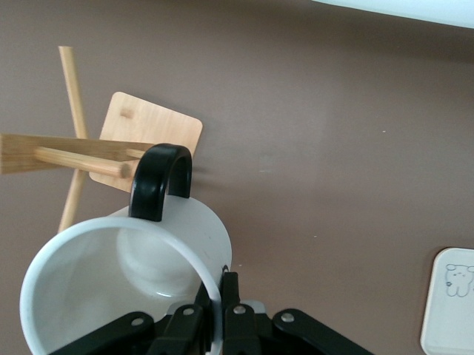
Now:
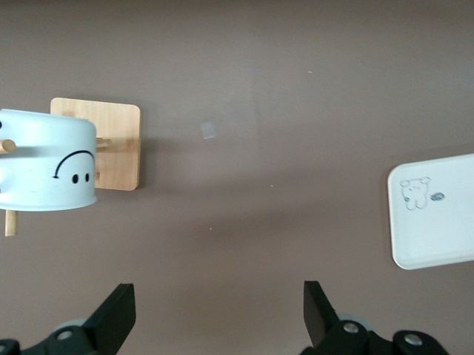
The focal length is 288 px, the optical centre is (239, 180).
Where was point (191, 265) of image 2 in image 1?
hidden
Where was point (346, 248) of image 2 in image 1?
[374, 319]
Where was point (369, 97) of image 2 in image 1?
[436, 171]
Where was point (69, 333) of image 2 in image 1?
on the gripper
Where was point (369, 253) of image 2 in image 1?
[397, 330]
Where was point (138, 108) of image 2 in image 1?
[201, 123]
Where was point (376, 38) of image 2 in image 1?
[458, 114]
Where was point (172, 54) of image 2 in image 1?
[250, 78]
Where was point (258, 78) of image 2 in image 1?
[331, 124]
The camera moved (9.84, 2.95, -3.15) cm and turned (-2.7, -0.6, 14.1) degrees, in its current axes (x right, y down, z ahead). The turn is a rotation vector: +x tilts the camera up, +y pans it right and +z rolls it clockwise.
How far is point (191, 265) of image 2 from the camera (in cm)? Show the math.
Same point in image 1: hidden, so can't triangulate
Depth ~ 57.2 cm
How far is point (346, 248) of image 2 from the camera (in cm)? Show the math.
Same point in image 1: (374, 319)
Lens distortion: small
Corrected for the turn = (374, 319) rotated by (2.7, 0.6, -14.1) degrees = (403, 267)
Disparity in x = 403 - 346 = 57 px
Pixels from centre = 403 - 239 = 164 px
Depth = (focal length * move right - pixels from centre * move ahead) / disparity = (288 * 9.84 - 164 * (-3.15)) / 57 = (2833.92 - (-516.6)) / 57 = 3350.52 / 57 = 58.8 cm
